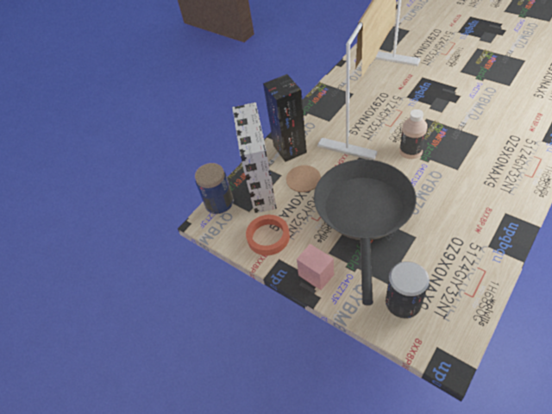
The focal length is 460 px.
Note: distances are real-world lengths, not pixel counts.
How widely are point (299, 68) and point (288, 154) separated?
4.804 feet

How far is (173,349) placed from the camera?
1608mm

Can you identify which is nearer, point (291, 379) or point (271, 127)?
point (271, 127)

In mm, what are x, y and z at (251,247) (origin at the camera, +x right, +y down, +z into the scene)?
(-57, 95, 1062)

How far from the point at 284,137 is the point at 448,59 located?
0.654m

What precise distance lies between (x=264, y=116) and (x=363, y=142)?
45.22 inches

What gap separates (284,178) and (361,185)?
20.3 centimetres

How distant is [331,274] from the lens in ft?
3.249

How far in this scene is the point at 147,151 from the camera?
7.406 ft

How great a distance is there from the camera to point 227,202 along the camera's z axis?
1.125 metres

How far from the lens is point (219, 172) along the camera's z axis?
1.076 m

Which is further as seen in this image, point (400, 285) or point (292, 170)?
point (292, 170)

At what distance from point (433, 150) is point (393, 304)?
0.492 metres

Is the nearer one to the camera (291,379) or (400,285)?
(400,285)

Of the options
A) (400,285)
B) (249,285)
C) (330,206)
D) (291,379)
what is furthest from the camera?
(249,285)

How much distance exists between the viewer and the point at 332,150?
4.056 ft

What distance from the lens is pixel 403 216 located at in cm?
106.8

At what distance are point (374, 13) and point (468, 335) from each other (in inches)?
29.62

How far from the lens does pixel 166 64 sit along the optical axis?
2706mm

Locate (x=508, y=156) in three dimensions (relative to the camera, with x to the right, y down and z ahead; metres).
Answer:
(0.595, -0.129, 1.155)

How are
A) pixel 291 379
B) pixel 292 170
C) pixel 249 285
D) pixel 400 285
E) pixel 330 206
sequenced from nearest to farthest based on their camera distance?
1. pixel 400 285
2. pixel 330 206
3. pixel 292 170
4. pixel 291 379
5. pixel 249 285

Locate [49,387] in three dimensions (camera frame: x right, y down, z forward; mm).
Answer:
(-778, 621, 1577)

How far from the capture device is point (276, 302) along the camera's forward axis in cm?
167.4
